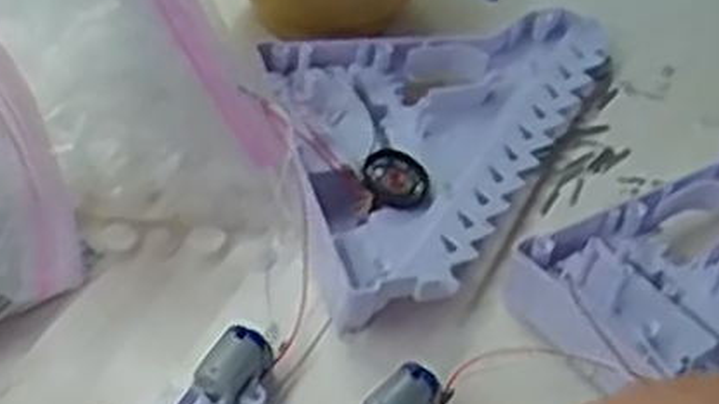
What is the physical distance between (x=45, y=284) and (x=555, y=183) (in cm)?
20.9

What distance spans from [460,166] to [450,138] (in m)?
0.016

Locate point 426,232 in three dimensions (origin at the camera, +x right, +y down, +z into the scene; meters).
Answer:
(0.025, 0.011, 0.454)

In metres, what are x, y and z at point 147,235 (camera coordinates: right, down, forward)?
(-0.081, 0.013, 0.464)

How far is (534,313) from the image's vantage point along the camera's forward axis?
43.9 centimetres

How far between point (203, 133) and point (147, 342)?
84mm

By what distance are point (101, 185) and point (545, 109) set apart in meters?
0.185

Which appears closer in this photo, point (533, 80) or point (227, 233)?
point (227, 233)

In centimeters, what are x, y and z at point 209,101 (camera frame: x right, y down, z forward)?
(-5.6, -3.8, 45.5)

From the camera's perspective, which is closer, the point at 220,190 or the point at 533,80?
the point at 220,190

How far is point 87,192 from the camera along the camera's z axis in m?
0.464

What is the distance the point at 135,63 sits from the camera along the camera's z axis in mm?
470

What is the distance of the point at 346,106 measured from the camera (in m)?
0.496

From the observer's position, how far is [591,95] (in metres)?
0.529

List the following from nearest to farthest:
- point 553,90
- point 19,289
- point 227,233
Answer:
point 19,289
point 227,233
point 553,90

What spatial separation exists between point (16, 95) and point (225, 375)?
0.372 feet

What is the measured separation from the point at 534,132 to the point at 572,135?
25 mm

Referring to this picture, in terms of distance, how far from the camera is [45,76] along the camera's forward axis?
468mm

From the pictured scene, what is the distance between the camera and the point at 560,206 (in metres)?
0.489

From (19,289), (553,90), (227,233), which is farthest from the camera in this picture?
(553,90)

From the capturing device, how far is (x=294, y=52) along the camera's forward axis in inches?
19.45

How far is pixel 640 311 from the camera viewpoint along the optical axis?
0.424 metres
